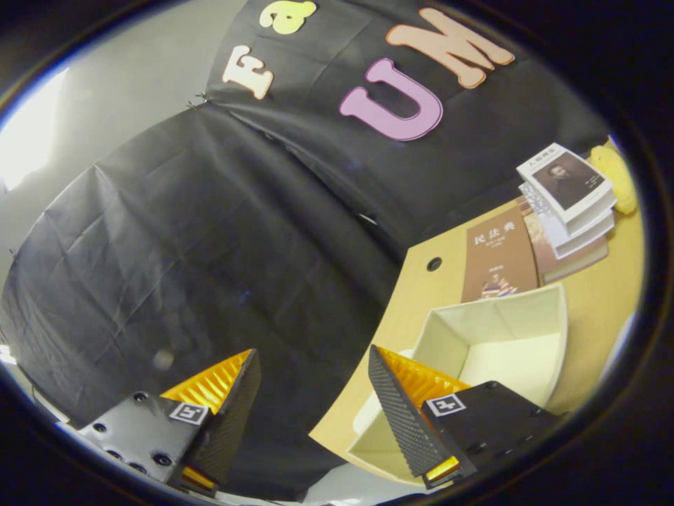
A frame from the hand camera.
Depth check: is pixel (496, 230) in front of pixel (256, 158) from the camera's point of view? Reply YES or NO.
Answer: YES
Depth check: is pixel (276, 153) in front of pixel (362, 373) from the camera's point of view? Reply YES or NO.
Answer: NO
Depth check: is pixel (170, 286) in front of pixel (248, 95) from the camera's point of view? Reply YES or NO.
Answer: YES
